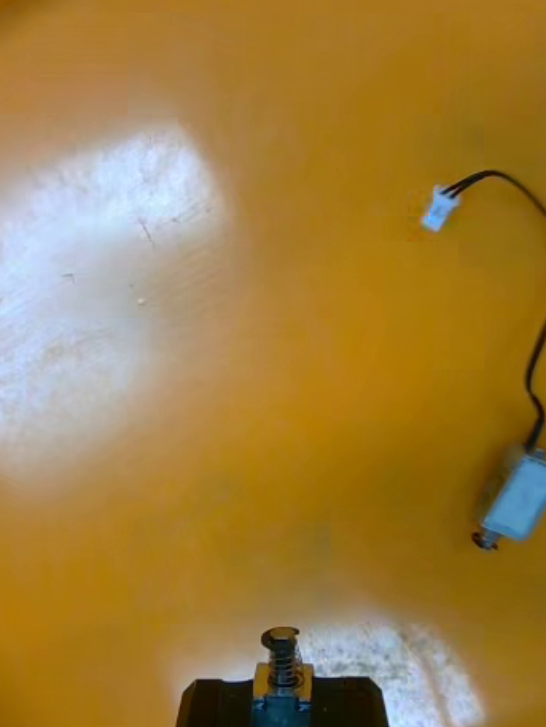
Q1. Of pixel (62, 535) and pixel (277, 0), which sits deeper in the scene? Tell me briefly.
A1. Between pixel (62, 535) and pixel (277, 0), the greater distance from the camera belongs to pixel (62, 535).

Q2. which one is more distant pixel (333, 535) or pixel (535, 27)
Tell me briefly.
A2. Measured from the camera, the farther of pixel (333, 535) and pixel (535, 27) is pixel (333, 535).

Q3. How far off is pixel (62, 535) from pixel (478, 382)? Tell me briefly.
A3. Between pixel (478, 382) and pixel (62, 535), the distance is 11.4 centimeters.

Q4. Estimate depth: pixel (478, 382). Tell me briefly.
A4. From the viewpoint of this photo, pixel (478, 382) is 14.9 centimeters away.

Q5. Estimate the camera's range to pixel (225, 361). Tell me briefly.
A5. Measured from the camera, pixel (225, 361) is 15.2 centimeters away.

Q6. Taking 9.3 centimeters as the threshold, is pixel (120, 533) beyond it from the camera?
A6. yes

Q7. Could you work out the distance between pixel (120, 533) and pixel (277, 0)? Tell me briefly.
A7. Measured in 3D, the distance from pixel (120, 533) to pixel (277, 0) is 13.1 centimeters.

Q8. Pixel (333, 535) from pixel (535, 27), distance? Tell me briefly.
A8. The real-world distance between pixel (333, 535) and pixel (535, 27) is approximately 12.4 centimeters.

